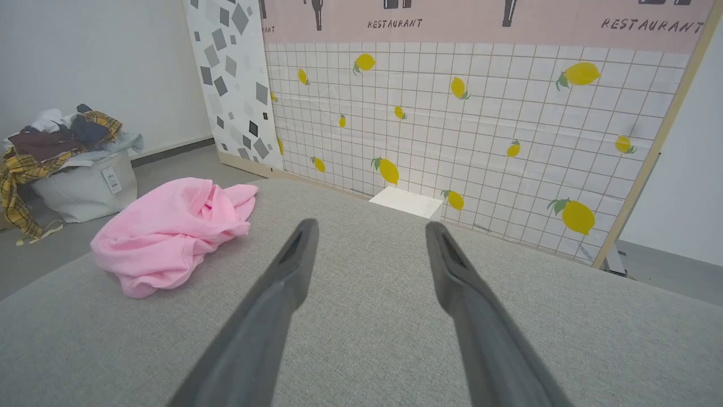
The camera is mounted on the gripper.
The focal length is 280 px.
> In this photo, does point (87, 200) lie less than 47 centimetres from the point the shot was taken from? True or false?
false
> Work out how far point (626, 22) is from point (117, 85). In centimetres, please. A rough figure will do. Leave out the unit.
209
> What is the depth value of point (159, 196)? In centimetres, please. A rough figure will do. Leave out the unit.
36
> From the camera, how far is point (137, 215)? In centimetres, please. A rough figure will do. Leave out the unit.
34
